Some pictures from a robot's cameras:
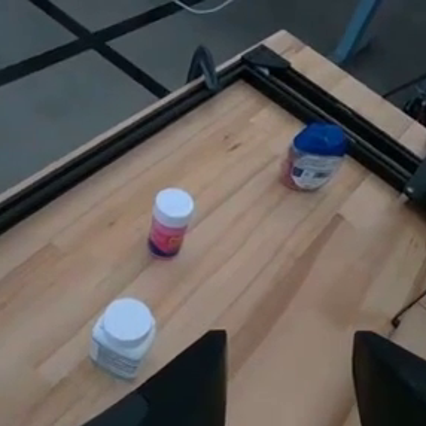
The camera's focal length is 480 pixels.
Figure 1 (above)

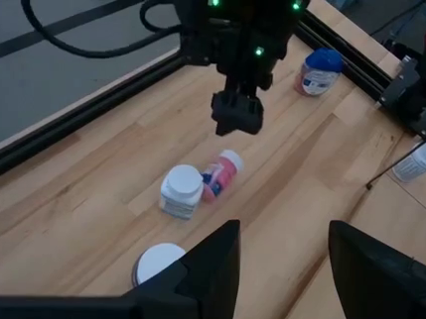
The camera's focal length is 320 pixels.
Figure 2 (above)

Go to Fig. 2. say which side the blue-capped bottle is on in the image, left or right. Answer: right
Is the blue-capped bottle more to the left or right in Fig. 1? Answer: right
